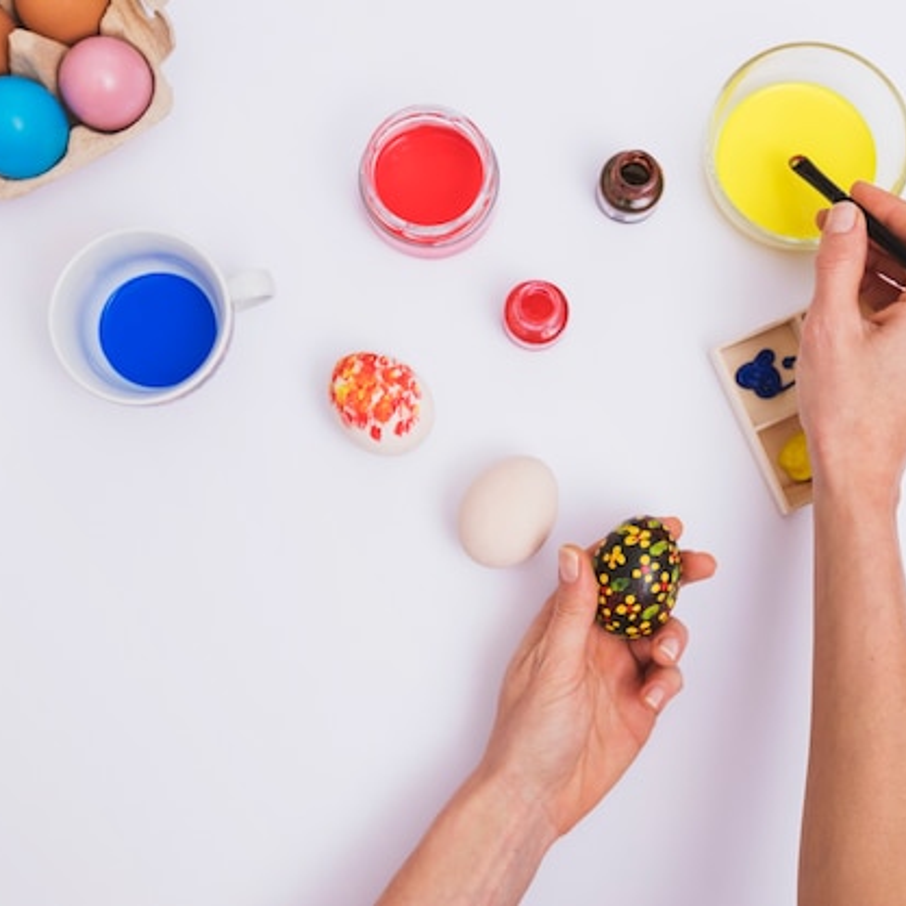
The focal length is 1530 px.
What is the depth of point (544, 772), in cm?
73.7
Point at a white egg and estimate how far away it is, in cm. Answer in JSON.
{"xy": [509, 511], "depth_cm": 71.9}
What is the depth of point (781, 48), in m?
0.76
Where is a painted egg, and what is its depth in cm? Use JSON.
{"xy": [637, 576], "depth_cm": 70.9}
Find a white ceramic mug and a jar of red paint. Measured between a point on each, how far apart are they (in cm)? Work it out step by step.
White ceramic mug: at (118, 274), depth ≈ 73.4 cm
Jar of red paint: at (429, 181), depth ≈ 75.4 cm
Offset across the image ≈ 15.5 cm
Depth offset = 75.4 - 73.4 = 2.0 cm
Straight-line distance = √(offset across the image² + depth offset²) = √(15.5² + 2.0²) = 15.6 cm
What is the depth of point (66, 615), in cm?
74.0
